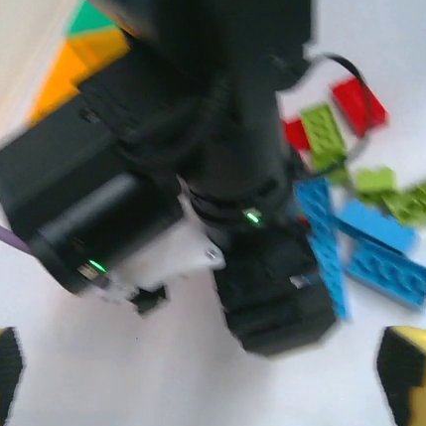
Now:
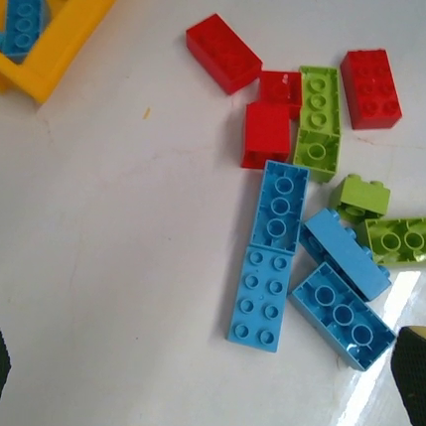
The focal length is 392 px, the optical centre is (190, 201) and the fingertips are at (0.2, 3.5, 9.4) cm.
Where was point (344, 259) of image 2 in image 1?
[374, 231]
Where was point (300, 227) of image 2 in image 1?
[337, 222]
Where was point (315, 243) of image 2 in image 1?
[352, 229]
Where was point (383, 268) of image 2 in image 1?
[410, 228]
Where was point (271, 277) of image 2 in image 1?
[326, 263]
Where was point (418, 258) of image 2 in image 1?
out of view
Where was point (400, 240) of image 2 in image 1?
[419, 202]
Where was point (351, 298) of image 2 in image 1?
[393, 258]
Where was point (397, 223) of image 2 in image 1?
[412, 190]
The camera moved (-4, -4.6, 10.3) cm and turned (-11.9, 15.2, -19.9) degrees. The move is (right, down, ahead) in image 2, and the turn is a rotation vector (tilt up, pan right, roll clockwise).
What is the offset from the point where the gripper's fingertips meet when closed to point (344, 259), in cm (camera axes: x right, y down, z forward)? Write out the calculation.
Same point in image 1: (374, 231)
Lens distortion: small
With the camera's turn undone = (374, 231) rotated by (11.9, -15.2, 19.9) degrees = (254, 190)
Disparity in x = 254 - 344 = -90 px
Pixels from centre = 254 - 190 = 64 px
Depth = (focal length × move right - pixels from centre × move ahead) / disparity = (392 × (-4) - 64 × 10.3) / (-90) = (-1568 - 659.2) / (-90) = -2227.2 / (-90) = 24.7 cm
Right of the camera = (x - centre x) × depth / focal length = (344 - 190) × 24.7 / 392 = 9.7 cm
Down from the camera = (y - centre y) × depth / focal length = (259 - 201) × 24.7 / 392 = 3.7 cm
Offset = (right, down, depth) - fingertips = (9.7, 3.7, 24.7) - (0.2, 3.5, 9.4) = (9.5, 0.2, 15.3) cm
Is that point where the fingertips would close? no
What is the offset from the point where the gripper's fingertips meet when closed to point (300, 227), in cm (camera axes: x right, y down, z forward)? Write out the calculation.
Same point in image 1: (337, 222)
Lens distortion: small
With the camera's turn undone = (337, 222) rotated by (11.9, -15.2, 19.9) degrees = (227, 171)
Disparity in x = 227 - 300 = -73 px
Pixels from centre = 227 - 190 = 37 px
Depth = (focal length × move right - pixels from centre × move ahead) / disparity = (392 × (-4) - 37 × 10.3) / (-73) = (-1568 - 381.1) / (-73) = -1949.1 / (-73) = 26.7 cm
Right of the camera = (x - centre x) × depth / focal length = (300 - 190) × 26.7 / 392 = 7.5 cm
Down from the camera = (y - centre y) × depth / focal length = (227 - 201) × 26.7 / 392 = 1.8 cm
Offset = (right, down, depth) - fingertips = (7.5, 1.8, 26.7) - (0.2, 3.5, 9.4) = (7.3, -1.7, 17.3) cm
Is that point where the fingertips would close? no
